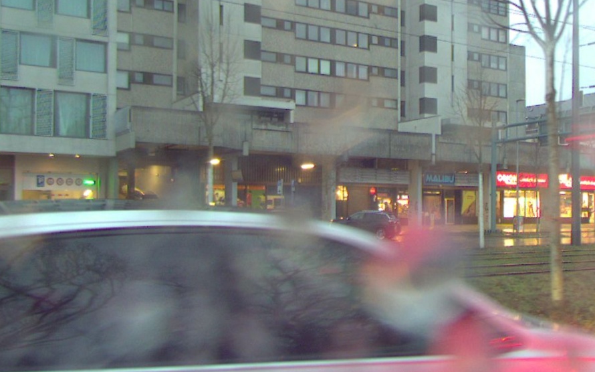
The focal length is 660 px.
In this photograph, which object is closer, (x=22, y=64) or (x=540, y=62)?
(x=540, y=62)

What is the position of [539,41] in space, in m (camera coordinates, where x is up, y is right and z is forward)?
(1.70, 2.98, 8.04)

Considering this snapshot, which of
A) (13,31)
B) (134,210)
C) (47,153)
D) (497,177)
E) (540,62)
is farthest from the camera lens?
(497,177)

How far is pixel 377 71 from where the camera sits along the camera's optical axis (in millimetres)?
60632

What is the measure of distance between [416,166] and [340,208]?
728cm

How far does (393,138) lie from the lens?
44916mm

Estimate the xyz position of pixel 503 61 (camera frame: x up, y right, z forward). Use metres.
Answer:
(12.50, 21.61, 68.76)

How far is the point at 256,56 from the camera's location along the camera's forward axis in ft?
169

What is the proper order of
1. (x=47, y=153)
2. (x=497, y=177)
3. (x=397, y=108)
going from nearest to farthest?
(x=47, y=153) < (x=497, y=177) < (x=397, y=108)

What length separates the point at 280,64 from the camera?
55.6m

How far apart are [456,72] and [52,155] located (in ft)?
128

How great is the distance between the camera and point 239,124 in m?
39.4

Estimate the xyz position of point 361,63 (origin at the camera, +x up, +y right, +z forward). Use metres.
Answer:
(10.74, 5.88, 60.04)

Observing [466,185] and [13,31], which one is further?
[466,185]

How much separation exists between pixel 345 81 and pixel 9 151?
30.9 metres

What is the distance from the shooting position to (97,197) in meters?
38.3

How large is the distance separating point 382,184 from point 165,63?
19.5 meters

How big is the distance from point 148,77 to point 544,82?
1775 inches

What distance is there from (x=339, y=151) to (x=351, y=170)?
2795 mm

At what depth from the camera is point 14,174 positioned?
3640 centimetres

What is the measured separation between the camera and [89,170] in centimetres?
3865

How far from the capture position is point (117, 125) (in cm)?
3581
